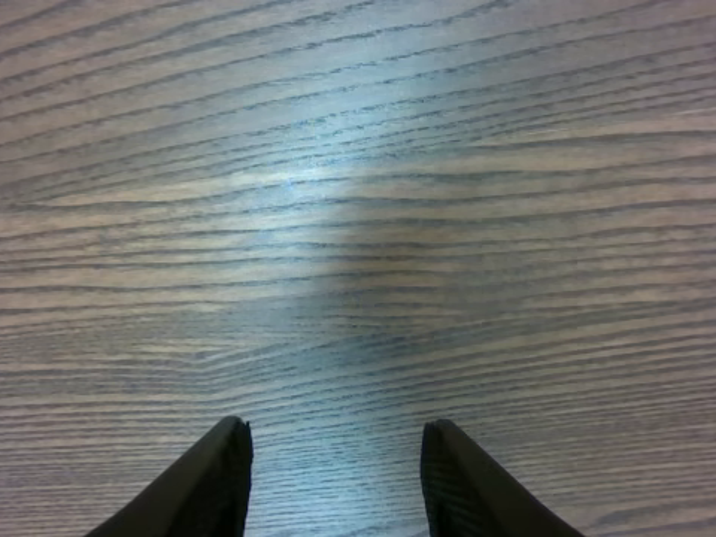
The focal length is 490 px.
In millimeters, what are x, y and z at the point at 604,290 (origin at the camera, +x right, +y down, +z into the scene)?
(99, 9, 198)

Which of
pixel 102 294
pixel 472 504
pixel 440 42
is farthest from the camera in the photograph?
pixel 102 294

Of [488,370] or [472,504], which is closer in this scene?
[472,504]

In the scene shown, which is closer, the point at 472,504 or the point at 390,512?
the point at 472,504

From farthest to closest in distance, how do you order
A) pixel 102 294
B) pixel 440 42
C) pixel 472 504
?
pixel 102 294
pixel 440 42
pixel 472 504

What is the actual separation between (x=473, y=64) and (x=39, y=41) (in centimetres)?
17.0

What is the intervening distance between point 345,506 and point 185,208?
0.490 ft

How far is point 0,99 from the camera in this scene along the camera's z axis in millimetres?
187

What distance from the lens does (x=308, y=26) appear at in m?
0.181

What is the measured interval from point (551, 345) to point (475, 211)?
64mm

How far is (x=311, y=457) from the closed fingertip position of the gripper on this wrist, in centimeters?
13.0

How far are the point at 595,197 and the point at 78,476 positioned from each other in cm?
25.7

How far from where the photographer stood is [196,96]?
18.6 centimetres

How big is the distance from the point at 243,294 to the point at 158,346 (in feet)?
0.149

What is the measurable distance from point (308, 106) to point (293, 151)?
18 millimetres

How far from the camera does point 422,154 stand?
0.189 m

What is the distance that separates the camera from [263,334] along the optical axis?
20.4 cm

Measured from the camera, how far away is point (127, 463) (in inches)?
8.54

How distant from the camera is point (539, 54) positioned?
18.2cm

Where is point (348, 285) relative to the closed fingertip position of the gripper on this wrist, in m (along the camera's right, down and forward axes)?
(0.001, -0.027, 0.105)

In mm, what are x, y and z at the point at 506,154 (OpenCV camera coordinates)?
(57, -44, 189)

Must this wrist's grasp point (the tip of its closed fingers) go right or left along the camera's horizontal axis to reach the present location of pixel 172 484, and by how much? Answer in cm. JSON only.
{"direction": "left", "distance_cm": 2.0}

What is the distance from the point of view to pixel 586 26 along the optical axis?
180 millimetres

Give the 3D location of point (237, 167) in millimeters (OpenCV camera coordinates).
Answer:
(-48, -40, 191)

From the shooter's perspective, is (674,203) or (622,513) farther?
(622,513)

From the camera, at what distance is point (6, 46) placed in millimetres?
184

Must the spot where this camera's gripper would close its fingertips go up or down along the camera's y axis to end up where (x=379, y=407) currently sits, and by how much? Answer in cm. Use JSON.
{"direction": "down", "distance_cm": 2.6}
